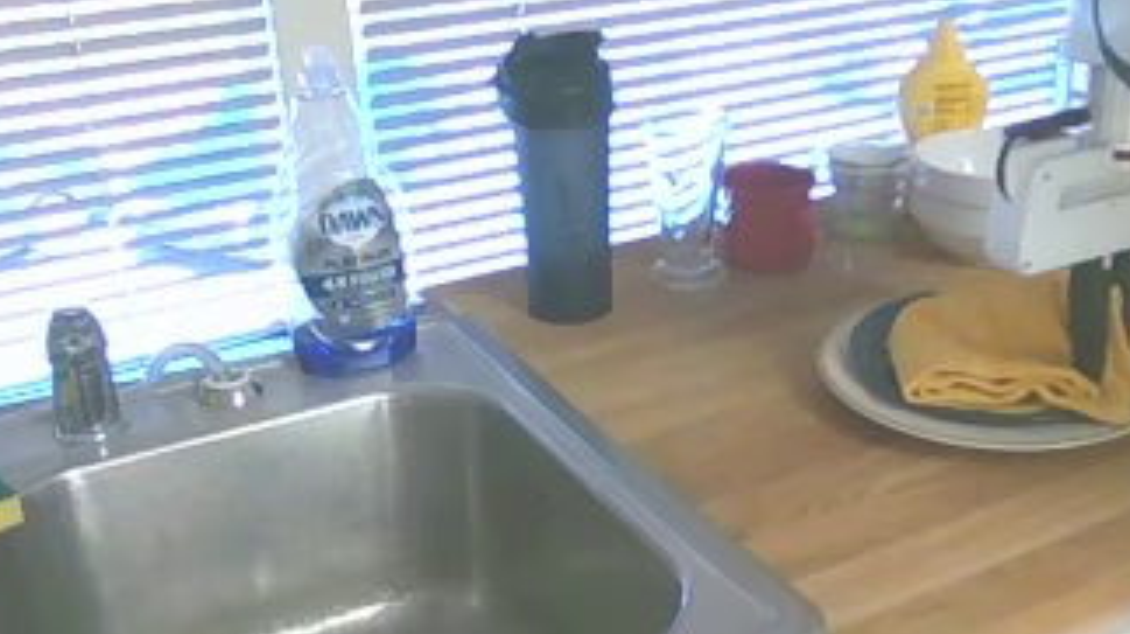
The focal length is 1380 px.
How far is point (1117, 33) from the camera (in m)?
0.726
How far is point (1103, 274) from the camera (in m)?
0.908
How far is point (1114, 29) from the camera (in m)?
0.727
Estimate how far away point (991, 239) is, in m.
0.872
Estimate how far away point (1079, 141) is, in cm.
86.4
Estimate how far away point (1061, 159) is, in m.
0.846
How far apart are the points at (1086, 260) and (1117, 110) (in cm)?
10.8
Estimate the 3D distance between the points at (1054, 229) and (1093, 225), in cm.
3.3
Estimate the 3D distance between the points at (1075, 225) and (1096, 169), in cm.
3.7
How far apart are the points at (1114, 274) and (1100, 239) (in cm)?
4.0
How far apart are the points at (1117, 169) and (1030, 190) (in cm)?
7.5
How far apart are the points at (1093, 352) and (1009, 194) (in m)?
0.153
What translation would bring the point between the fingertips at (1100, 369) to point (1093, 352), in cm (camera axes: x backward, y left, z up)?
1.3, 0.9, 1.2
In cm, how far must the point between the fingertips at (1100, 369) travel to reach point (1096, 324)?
4.3
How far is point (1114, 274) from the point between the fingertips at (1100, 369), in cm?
7.5
